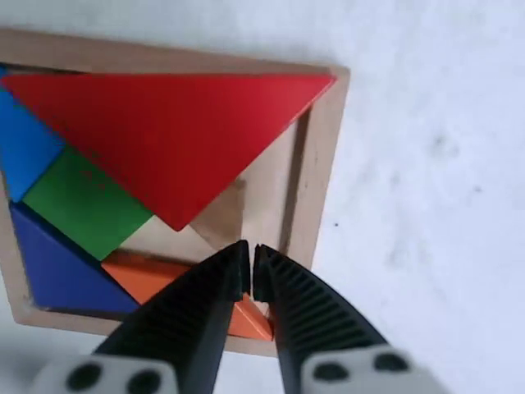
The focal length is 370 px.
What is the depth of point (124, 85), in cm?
10.9
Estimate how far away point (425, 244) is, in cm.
13.8
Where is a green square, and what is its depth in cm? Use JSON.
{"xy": [74, 196], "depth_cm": 12.5}
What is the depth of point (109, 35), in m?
0.111
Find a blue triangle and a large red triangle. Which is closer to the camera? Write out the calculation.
Blue triangle: at (66, 279), depth ≈ 14.4 cm
Large red triangle: at (174, 137), depth ≈ 11.4 cm
Compare the depths: 11.4 < 14.4
Closer to the camera: large red triangle
